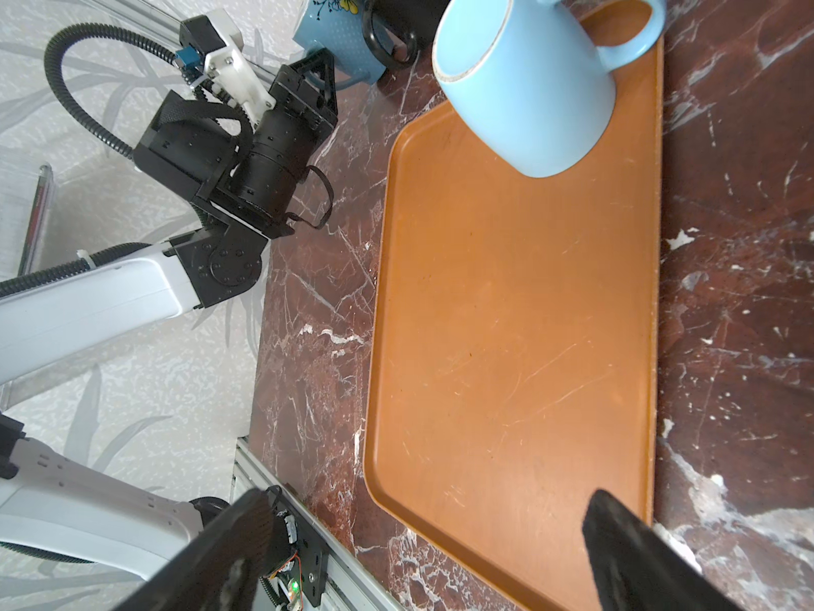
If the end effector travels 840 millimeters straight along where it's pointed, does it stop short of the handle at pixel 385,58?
no
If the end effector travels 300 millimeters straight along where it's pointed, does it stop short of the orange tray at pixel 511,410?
no
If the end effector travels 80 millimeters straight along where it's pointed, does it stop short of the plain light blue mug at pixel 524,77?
yes
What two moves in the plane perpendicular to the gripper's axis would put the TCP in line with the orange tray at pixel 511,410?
70 millimeters right, 95 millimeters down.
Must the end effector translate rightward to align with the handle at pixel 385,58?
no
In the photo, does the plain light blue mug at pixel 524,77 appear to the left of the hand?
no
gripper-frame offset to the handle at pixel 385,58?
33 millimeters left, 144 millimeters up, 370 millimeters forward.
